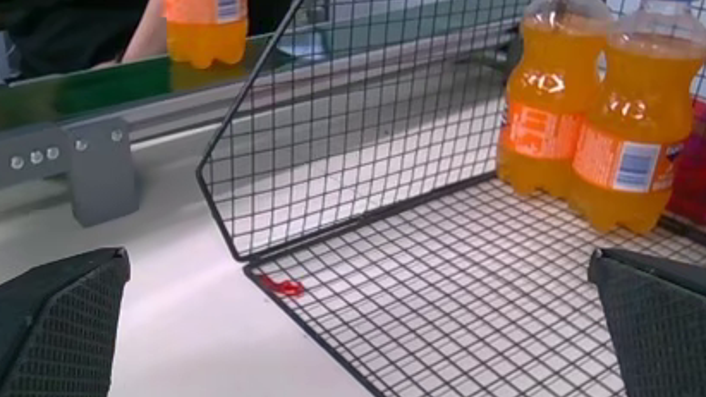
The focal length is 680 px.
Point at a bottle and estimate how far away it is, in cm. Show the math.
Pixel: (638, 129)
Edge pixels: (603, 85), (691, 111)
Size in the image = √((691 - 603)² + (111 - 85)²) = 92 px
Physical size ≈ 5.0 cm
Depth = focal length × physical size / size in the image = 680 × 5.0 / 92 = 37.0 cm
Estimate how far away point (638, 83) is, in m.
0.384
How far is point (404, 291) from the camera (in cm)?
38.1
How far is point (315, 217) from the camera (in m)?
0.447
